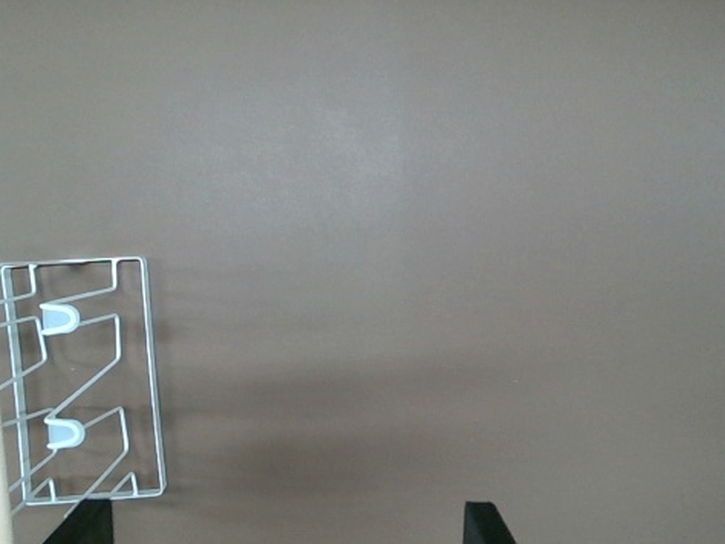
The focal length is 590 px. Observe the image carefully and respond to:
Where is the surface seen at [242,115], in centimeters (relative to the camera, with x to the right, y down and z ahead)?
(-11.1, -14.4, 54.4)

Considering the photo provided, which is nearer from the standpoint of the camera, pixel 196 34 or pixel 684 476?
pixel 196 34

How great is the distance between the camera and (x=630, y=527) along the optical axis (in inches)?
23.33

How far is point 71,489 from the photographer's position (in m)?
0.547

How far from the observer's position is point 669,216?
0.580m

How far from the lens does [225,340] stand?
55.3cm

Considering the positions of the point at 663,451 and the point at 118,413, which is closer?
the point at 118,413

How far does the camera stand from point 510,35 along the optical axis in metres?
0.560

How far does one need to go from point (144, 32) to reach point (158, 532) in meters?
0.473

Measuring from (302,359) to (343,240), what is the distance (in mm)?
119

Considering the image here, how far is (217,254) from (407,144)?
0.204 meters

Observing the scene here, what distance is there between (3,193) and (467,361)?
18.21 inches

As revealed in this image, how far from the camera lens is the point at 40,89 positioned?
0.529 metres

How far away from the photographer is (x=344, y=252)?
558 millimetres

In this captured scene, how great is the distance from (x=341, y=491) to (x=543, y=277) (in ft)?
0.927

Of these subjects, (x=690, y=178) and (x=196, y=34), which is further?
(x=690, y=178)

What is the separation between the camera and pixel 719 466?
0.596m

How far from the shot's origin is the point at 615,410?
58.5cm

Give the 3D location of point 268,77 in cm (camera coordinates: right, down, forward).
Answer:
(-8.7, -17.9, 54.4)

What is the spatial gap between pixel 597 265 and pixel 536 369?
115mm

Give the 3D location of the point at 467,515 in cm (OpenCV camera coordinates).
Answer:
(2.6, 6.1, 14.7)
